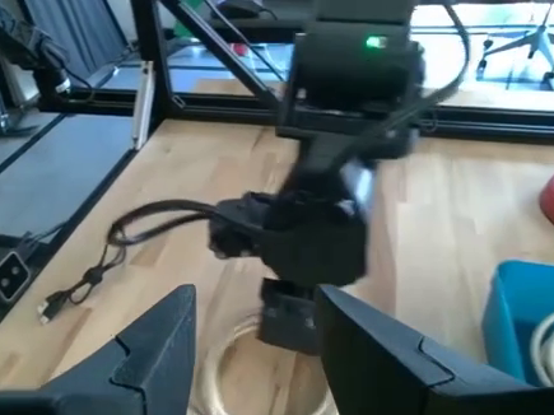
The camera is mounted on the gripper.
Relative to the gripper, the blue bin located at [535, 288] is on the right.
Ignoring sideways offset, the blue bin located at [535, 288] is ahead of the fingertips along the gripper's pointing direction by 0.23 meters.
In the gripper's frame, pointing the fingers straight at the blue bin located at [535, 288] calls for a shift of 0.27 meters to the right and 0.12 meters down.
